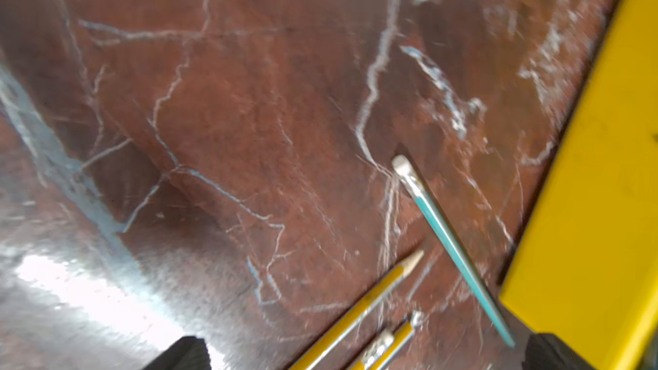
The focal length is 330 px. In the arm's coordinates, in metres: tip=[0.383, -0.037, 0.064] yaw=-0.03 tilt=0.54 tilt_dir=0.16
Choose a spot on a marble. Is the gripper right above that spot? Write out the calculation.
Marble: pixel (182, 48)
Where the gripper would land: (301, 252)
Gap right in the picture ≈ -0.030 m
Gap up in the picture ≈ 0.077 m
Picture right, in the arm's axes = (cos(yaw), sin(yaw)) = (cos(-0.03), sin(-0.03)) = (1.000, -0.030)
Picture up, in the arm's axes = (-sin(yaw), cos(yaw)) = (0.030, 1.000)
Move = gap right · picture right + gap up · picture up = -0.030 · (1.000, -0.030) + 0.077 · (0.030, 1.000) = (-0.028, 0.078) m
New position = tip + move = (0.383, -0.037) + (-0.028, 0.078) = (0.355, 0.041) m
Distance to move = √((-0.028)² + 0.078²) = 0.083 m
Lined up (within 0.02 m)? 0.083 ≥ 0.02, so no
